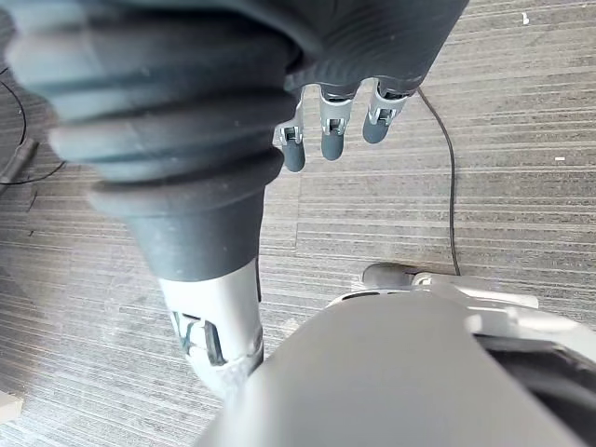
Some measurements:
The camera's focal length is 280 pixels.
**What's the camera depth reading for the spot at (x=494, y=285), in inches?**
22.1

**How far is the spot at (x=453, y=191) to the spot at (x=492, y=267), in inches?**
6.7

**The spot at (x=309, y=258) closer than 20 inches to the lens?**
No.

